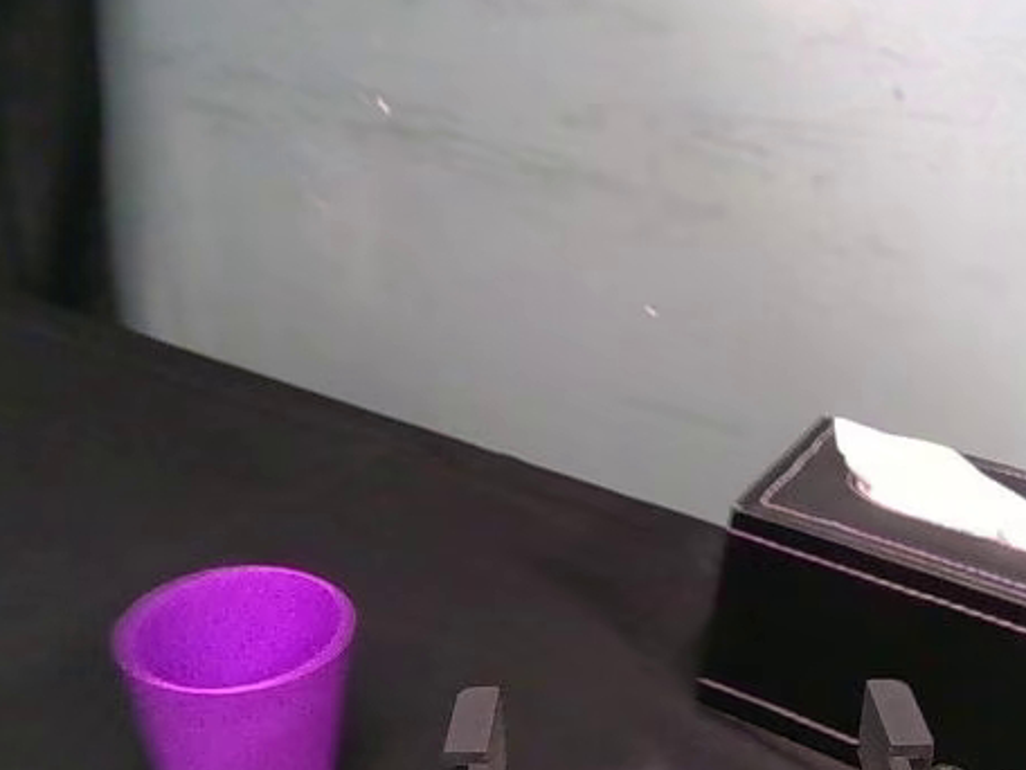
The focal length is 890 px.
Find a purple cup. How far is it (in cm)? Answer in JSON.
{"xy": [230, 654], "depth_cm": 30.1}
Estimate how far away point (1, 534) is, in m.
0.43
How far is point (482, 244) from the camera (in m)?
0.86
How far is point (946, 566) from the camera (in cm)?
32.0
